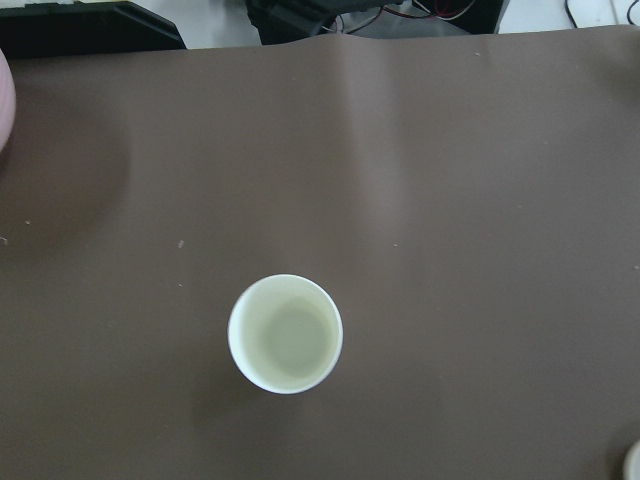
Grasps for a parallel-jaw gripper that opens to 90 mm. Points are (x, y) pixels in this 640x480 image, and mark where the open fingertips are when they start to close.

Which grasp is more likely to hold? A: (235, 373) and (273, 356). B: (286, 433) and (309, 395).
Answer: A

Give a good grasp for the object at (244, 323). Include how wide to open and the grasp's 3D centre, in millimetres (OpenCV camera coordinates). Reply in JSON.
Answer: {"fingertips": [[247, 391], [273, 356]], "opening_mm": 33, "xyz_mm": [-48, 104, 368]}

